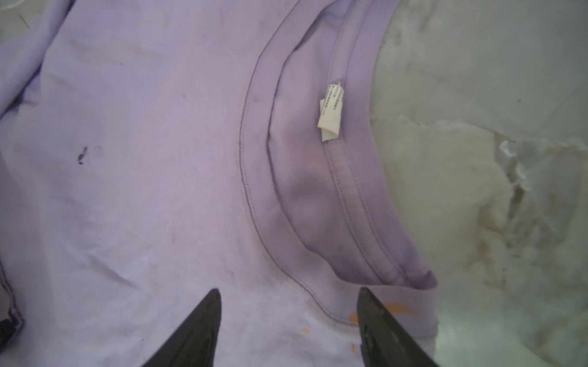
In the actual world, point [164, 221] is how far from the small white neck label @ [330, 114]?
5.4 inches
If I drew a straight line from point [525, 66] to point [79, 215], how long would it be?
12.4 inches
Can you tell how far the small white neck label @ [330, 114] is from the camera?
4.9 inches
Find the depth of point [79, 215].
6.8 inches
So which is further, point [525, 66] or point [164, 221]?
point [164, 221]
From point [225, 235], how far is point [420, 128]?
5.3 inches
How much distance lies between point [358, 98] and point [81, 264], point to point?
9.6 inches
